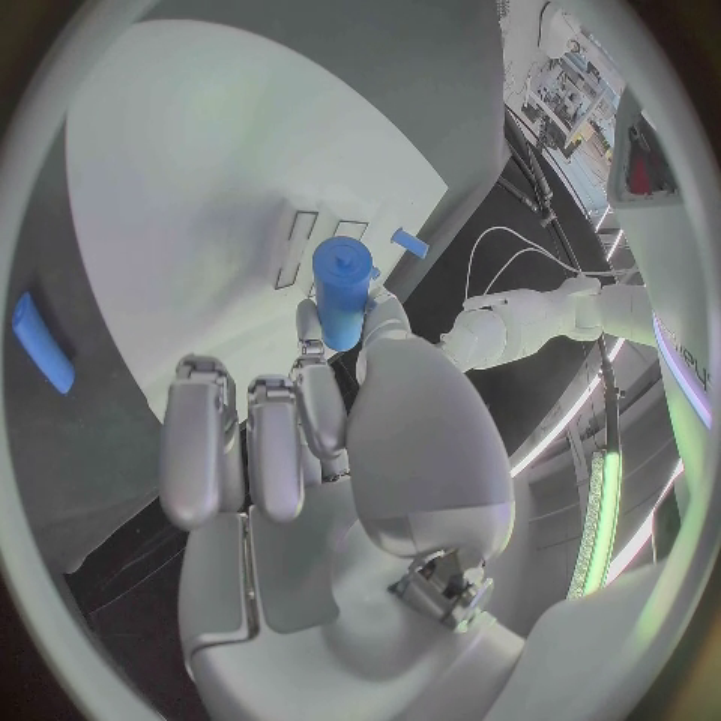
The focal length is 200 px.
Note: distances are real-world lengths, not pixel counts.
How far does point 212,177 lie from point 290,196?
51 mm

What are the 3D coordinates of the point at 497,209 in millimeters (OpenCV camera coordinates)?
(502, -420, 525)

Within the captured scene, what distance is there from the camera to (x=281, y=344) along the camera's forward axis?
246mm

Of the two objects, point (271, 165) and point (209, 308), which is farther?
point (209, 308)

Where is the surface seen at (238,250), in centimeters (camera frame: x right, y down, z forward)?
(-7.0, -5.4, 10.7)

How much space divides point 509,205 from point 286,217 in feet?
2.578

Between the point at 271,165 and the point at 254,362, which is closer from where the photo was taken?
the point at 271,165

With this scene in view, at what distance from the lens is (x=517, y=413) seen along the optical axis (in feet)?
2.803

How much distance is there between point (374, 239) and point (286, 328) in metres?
0.132

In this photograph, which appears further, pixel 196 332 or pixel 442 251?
pixel 442 251

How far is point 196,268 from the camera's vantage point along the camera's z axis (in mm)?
91

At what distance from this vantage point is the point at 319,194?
0.122 meters

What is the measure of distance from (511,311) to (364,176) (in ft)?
1.057

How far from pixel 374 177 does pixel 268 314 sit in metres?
0.137

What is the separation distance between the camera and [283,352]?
26.5 centimetres

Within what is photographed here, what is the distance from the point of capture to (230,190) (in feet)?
0.251

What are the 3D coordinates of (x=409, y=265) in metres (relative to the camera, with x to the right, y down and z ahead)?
(0.134, -0.182, 0.453)

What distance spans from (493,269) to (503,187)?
247mm

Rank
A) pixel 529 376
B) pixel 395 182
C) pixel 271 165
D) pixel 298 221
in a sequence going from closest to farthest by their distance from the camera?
pixel 271 165 → pixel 298 221 → pixel 395 182 → pixel 529 376

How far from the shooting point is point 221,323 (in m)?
0.138

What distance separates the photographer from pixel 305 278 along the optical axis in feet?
0.527

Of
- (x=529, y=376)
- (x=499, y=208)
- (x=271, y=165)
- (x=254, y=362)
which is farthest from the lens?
(x=529, y=376)

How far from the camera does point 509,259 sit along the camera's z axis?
557mm
